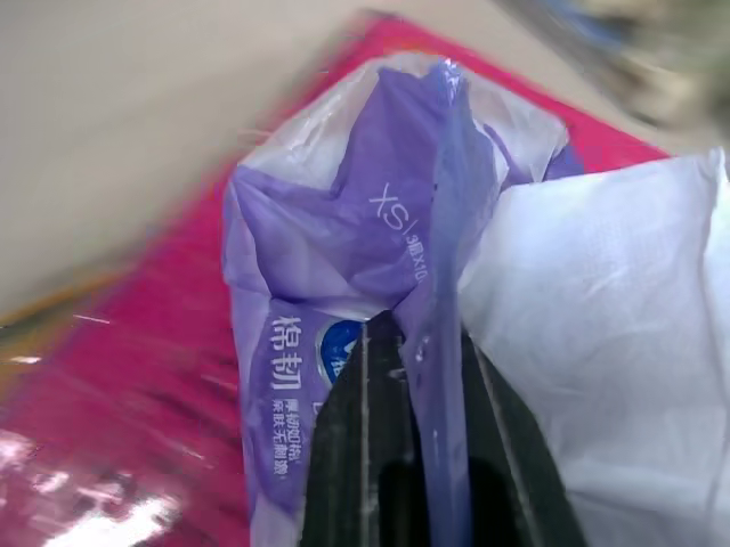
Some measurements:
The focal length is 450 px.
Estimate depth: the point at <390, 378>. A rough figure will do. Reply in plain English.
The camera sees the point at <390, 378> at a depth of 70 millimetres.
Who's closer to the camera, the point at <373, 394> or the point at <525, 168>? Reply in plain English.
Looking at the point at <373, 394> and the point at <525, 168>, the camera sits closer to the point at <373, 394>.
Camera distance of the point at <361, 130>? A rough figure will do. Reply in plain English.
The camera depth at the point at <361, 130> is 116 millimetres.
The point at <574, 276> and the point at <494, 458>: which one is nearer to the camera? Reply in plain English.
Looking at the point at <574, 276> and the point at <494, 458>, the camera sits closer to the point at <494, 458>.
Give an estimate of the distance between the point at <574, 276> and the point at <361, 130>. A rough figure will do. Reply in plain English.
distance from the point at <574, 276> to the point at <361, 130> is roughly 63 millimetres
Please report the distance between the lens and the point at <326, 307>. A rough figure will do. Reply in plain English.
From where the picture was taken, the point at <326, 307> is about 111 millimetres away.
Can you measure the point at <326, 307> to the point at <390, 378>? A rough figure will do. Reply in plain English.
Measured point to point, the point at <326, 307> and the point at <390, 378> are 43 millimetres apart.
